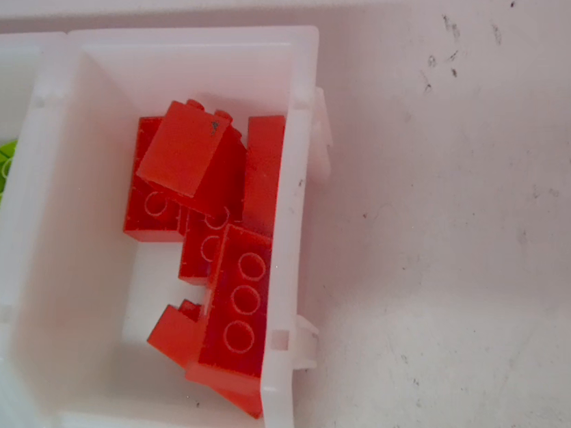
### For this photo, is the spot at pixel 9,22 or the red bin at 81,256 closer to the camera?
The red bin at 81,256.

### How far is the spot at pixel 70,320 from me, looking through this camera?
8.7in.

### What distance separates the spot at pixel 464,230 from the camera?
9.3in.

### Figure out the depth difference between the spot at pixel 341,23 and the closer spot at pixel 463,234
2.2in.

